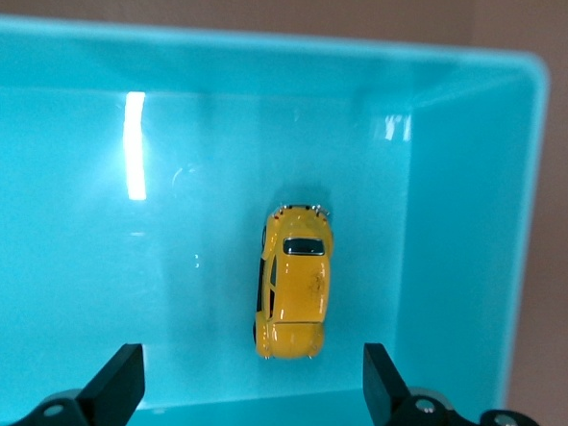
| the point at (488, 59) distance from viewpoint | 7 inches. |
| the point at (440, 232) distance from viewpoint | 9 inches. |
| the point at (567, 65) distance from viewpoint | 11 inches. |
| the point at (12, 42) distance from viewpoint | 6 inches. |
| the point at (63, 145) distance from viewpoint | 8 inches. |
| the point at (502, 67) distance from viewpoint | 7 inches. |
